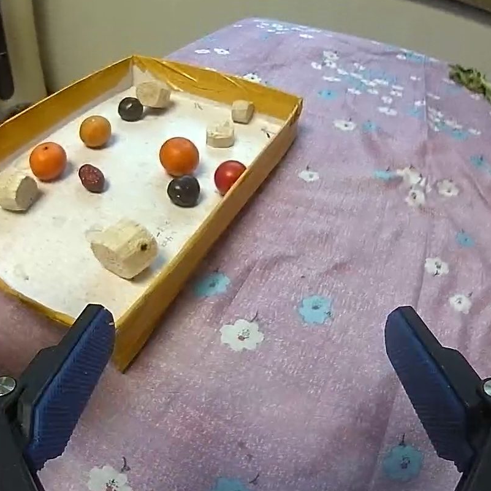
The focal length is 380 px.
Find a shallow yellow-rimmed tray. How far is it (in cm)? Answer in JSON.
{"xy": [35, 256], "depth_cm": 24.2}
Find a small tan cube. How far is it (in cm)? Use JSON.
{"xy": [124, 248], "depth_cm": 22.0}
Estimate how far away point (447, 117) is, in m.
0.474
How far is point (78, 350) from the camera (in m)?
0.085
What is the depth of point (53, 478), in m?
0.132
